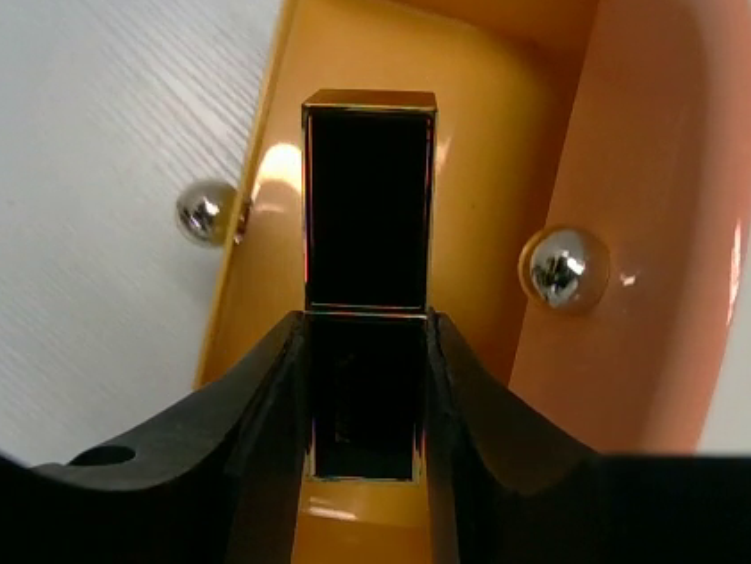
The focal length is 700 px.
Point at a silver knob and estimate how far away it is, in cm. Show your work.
Location: (562, 257)
Edge pixels: (523, 255), (605, 282)
Size in pixels = √((605 − 523)² + (282 − 255)²) = 86 px
Physical size ≈ 2.1 cm
Distance = focal length × physical size / size in pixels = 700 × 2.1 / 86 = 17.1 cm
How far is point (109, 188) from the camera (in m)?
0.353
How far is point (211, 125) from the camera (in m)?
0.364
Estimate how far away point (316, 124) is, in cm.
12.9
